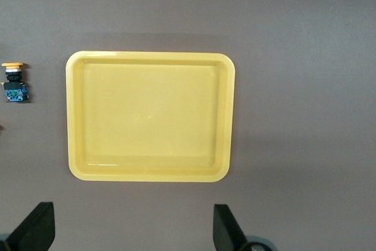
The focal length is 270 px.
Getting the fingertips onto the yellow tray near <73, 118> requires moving 0.150 m to the left, 0.002 m up and 0.385 m forward.
